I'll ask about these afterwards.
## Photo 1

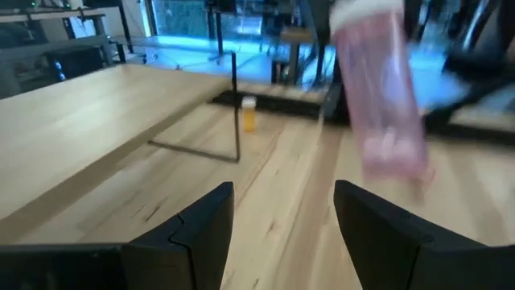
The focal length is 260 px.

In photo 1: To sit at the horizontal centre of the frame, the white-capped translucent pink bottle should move left.
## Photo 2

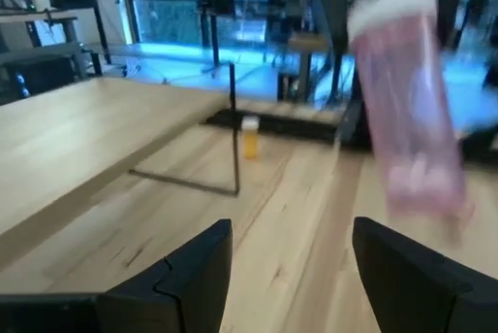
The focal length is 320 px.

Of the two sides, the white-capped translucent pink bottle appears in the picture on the right.
